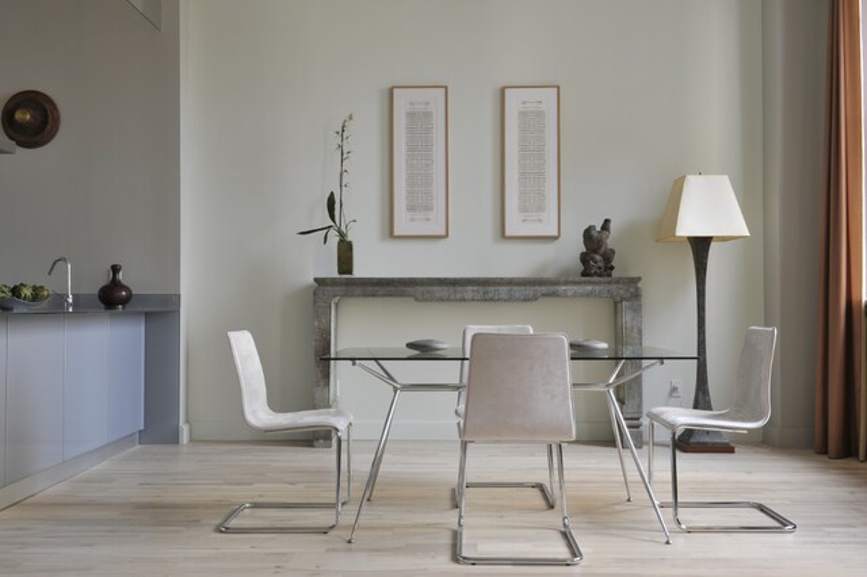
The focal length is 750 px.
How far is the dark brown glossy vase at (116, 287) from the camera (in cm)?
457.8
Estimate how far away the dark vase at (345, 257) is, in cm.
473.4
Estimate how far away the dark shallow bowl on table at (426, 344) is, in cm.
337.9
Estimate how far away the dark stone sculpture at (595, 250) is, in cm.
466.8
